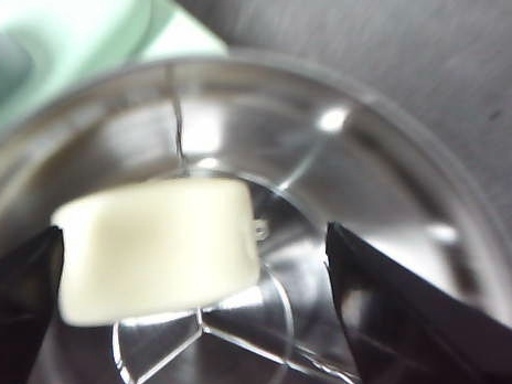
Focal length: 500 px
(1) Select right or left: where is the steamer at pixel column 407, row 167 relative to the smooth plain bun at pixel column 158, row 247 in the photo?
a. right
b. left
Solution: a
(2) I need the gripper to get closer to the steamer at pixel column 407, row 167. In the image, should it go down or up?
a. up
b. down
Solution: a
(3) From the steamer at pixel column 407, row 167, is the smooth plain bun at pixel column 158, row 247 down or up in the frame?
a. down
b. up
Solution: a
